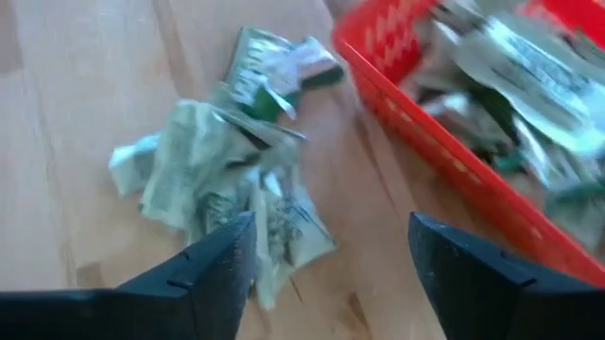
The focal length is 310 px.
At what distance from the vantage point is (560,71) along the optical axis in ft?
0.377

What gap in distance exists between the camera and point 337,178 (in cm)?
16.5

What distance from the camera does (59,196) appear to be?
0.575 ft

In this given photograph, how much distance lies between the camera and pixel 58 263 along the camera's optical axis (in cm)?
16.7

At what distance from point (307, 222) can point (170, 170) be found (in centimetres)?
7.3

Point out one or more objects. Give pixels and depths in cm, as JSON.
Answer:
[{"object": "basket", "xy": [415, 123], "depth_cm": 11.7}]

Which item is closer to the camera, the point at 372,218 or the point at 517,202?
the point at 517,202

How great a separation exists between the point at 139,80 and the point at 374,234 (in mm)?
166

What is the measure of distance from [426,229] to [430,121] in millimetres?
40

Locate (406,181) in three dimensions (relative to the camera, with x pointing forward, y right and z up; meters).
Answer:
(0.162, 0.052, -0.006)

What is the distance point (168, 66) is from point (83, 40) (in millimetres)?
63

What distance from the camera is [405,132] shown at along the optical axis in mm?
143

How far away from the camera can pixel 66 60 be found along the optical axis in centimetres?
19.4

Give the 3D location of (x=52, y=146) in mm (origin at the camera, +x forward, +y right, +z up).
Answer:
(182, -152, 15)

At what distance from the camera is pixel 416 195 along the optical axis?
161 millimetres

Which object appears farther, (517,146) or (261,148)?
(261,148)

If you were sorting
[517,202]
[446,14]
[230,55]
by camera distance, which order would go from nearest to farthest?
[517,202], [446,14], [230,55]

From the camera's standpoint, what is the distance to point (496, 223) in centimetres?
14.5
